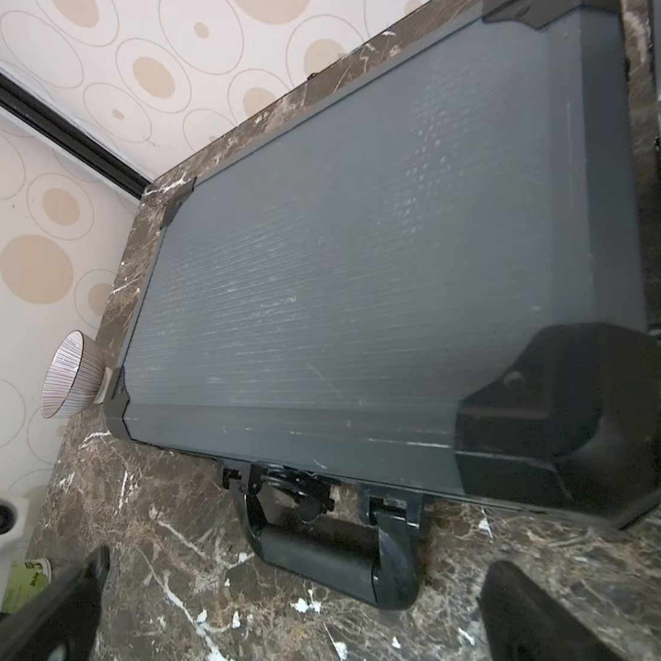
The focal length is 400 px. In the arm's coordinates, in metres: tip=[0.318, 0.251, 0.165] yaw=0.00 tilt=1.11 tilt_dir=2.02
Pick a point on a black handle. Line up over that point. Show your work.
Black handle: at (377, 577)
Where the gripper would land: (390, 583)
Offset right in the picture ≈ -0.052 m
Offset up in the picture ≈ 0.002 m
Picture right, in the arm's axes = (cos(yaw), sin(yaw)) = (cos(0.00), sin(0.00)) = (1.000, 0.000)
Picture up, in the arm's axes = (-sin(yaw), cos(yaw)) = (0.000, 1.000)
Move = offset right * picture right + offset up * picture up = -0.052 * (1.000, 0.000) + 0.002 * (0.000, 1.000) = (-0.052, 0.002) m
New position = tip + move = (0.318, 0.251) + (-0.052, 0.002) = (0.266, 0.253) m
Length of the move = sqrt((-0.052)^2 + 0.002^2) = 0.052 m
Lined up already (within 0.02 m)? 0.052 >= 0.02, so no
